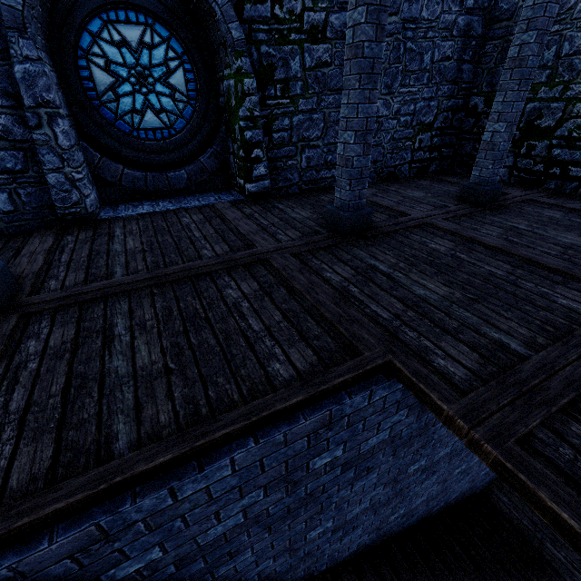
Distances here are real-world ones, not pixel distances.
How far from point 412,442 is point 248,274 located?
2.73 m

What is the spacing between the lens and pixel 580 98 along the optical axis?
19.7 ft

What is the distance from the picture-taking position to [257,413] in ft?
6.31

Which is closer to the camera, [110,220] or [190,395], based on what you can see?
[190,395]

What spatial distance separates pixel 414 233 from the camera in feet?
15.3

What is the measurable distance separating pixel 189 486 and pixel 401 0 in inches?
346

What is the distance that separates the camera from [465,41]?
23.2ft

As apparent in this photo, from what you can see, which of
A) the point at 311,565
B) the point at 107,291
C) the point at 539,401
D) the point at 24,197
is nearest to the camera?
the point at 539,401

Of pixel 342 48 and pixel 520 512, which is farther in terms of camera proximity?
pixel 520 512

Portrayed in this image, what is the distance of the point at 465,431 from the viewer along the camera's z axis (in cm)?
184

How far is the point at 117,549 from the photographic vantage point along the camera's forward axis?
1749 mm

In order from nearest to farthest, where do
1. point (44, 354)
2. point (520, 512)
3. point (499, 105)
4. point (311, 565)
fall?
1. point (44, 354)
2. point (311, 565)
3. point (499, 105)
4. point (520, 512)

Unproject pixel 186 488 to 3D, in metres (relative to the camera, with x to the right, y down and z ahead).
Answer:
(-0.64, 1.21, 1.78)

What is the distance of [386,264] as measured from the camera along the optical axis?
3766mm

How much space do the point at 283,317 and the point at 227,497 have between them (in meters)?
1.49

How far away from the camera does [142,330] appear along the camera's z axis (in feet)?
8.89

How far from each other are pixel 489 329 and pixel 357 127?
2.93 m

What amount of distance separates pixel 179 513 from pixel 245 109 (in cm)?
593

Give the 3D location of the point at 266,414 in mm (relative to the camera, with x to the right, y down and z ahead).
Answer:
(-160, 823, 1930)

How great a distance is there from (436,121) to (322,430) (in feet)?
28.7

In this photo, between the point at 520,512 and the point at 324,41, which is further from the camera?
the point at 520,512

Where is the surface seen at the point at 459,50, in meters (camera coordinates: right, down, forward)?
(4.15, -5.89, 7.12)

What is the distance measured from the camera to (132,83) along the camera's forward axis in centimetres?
554
